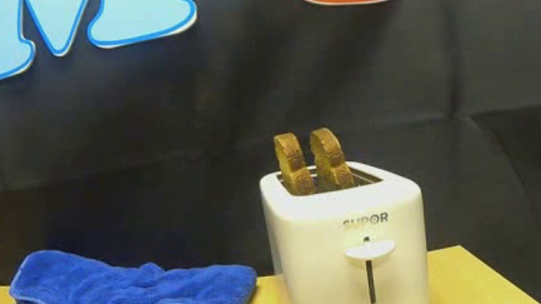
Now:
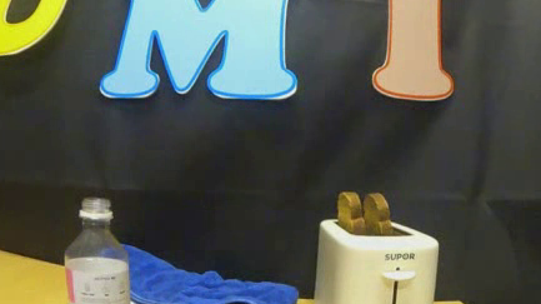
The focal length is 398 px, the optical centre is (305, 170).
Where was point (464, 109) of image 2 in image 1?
[419, 6]
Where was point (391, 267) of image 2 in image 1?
[357, 238]
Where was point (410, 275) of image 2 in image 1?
[385, 248]
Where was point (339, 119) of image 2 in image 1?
[261, 43]
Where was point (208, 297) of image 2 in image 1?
[141, 302]
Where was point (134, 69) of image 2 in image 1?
[6, 42]
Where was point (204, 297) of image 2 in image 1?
[136, 303]
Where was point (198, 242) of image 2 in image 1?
[125, 230]
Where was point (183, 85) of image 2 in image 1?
[61, 45]
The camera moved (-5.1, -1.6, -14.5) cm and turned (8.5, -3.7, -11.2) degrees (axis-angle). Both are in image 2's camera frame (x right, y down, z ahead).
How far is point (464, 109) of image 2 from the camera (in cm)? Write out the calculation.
In image 1: (419, 6)
Lens distortion: too large to triangulate
Depth ≈ 67.3 cm
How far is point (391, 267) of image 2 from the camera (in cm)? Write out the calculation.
In image 1: (357, 238)
Lens distortion: too large to triangulate
Depth ≈ 41.4 cm
